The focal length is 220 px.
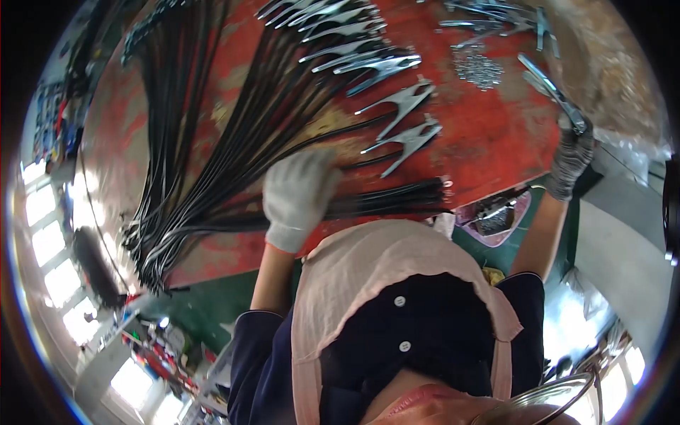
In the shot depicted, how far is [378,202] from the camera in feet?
1.218

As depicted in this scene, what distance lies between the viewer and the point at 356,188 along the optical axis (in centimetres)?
39.1

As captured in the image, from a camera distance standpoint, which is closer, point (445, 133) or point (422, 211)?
point (445, 133)

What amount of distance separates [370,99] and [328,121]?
0.083 metres

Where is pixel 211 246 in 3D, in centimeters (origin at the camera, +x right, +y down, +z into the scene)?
(-37.9, 10.0, 50.2)

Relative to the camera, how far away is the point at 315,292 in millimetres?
215

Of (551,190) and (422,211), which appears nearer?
(551,190)

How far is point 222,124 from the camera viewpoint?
0.381 meters

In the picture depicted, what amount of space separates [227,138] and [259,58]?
17.7 centimetres

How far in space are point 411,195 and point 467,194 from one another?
0.390 ft

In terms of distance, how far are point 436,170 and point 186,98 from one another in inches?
23.24

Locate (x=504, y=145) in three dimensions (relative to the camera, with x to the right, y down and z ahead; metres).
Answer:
(0.294, -0.122, 0.326)

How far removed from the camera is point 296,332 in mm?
179

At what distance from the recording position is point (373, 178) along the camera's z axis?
38.5 centimetres

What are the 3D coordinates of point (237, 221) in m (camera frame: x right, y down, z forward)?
(-0.262, 0.026, 0.460)

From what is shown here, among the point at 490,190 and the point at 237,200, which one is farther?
the point at 237,200

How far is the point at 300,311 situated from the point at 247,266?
0.378 metres

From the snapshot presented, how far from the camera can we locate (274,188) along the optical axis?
291mm

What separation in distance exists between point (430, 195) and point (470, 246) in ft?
3.764

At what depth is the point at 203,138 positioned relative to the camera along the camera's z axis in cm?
40.3

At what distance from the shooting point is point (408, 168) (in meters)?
0.367
